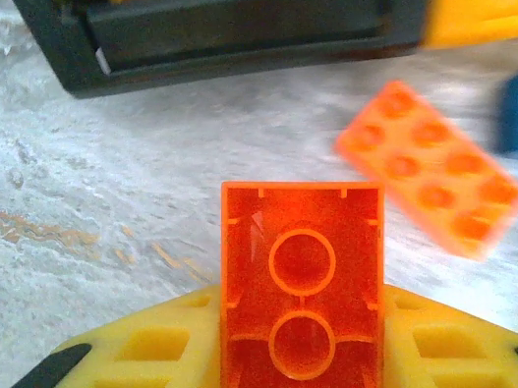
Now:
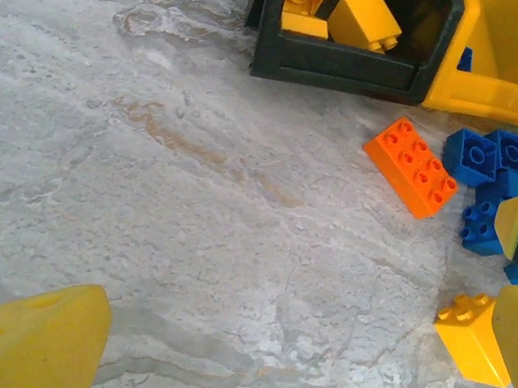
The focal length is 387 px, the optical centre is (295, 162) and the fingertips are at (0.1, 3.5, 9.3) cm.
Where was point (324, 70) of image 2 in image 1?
[199, 48]
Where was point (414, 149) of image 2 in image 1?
[418, 143]
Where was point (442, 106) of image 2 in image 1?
[471, 38]
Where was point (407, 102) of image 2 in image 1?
[391, 54]
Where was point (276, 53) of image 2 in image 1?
[86, 51]
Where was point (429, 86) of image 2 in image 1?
[427, 11]
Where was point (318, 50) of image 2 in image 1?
[165, 18]
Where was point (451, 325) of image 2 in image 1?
out of view
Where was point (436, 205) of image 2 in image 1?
[474, 242]
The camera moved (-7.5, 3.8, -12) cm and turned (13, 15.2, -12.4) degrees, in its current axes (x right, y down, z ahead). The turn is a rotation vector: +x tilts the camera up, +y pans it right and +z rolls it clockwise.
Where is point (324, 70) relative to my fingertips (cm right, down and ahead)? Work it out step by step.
Match in image 1: (199, 48)
Lens distortion: small
With the camera's turn undone = (199, 48) rotated by (-13, -15.2, 12.4) degrees = (108, 102)
Parallax in x = 108 - 324 = -216 px
Pixels from centre = 108 - 295 = -187 px
Depth = (focal length * move right - pixels from centre * move ahead) / parallax = (387 * (-7.5) - (-187) * (-12)) / (-216) = (-2902.5 - 2244) / (-216) = -5146.5 / (-216) = 23.8 cm
Right of the camera = (x - centre x) * depth / focal length = (324 - 295) * 23.8 / 387 = 1.8 cm
Down from the camera = (y - centre y) * depth / focal length = (70 - 162) * 23.8 / 387 = -5.7 cm
From the fingertips = (right, down, depth) - fingertips = (1.8, -5.7, 23.8) - (0.1, 3.5, 9.3) = (1.7, -9.2, 14.5) cm
Between the fingers? no
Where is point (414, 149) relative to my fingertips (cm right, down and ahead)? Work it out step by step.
Match in image 1: (418, 143)
Lens distortion: small
With the camera's turn undone = (418, 143) rotated by (-13, -15.2, 12.4) degrees = (305, 246)
Parallax in x = 305 - 414 = -109 px
Pixels from centre = 305 - 295 = 10 px
Depth = (focal length * move right - pixels from centre * move ahead) / parallax = (387 * (-7.5) - 10 * (-12)) / (-109) = (-2902.5 - (-120)) / (-109) = -2782.5 / (-109) = 25.5 cm
Right of the camera = (x - centre x) * depth / focal length = (414 - 295) * 25.5 / 387 = 7.8 cm
Down from the camera = (y - centre y) * depth / focal length = (149 - 162) * 25.5 / 387 = -0.9 cm
From the fingertips = (right, down, depth) - fingertips = (7.8, -0.9, 25.5) - (0.1, 3.5, 9.3) = (7.7, -4.4, 16.2) cm
Between the fingers? no
